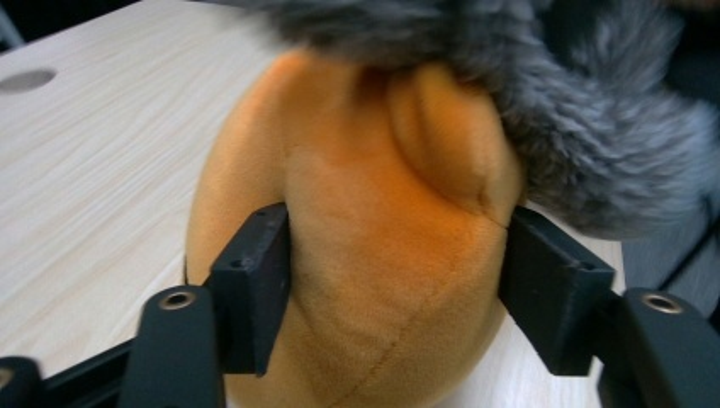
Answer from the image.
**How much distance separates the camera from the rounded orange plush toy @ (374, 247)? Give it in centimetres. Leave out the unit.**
8.1

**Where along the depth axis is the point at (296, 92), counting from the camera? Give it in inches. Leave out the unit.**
3.4

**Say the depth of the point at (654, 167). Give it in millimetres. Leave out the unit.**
90

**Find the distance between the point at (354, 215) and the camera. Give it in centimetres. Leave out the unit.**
8.3

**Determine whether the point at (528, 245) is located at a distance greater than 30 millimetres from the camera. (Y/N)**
Y

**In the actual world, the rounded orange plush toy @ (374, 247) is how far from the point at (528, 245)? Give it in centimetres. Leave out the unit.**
3.4

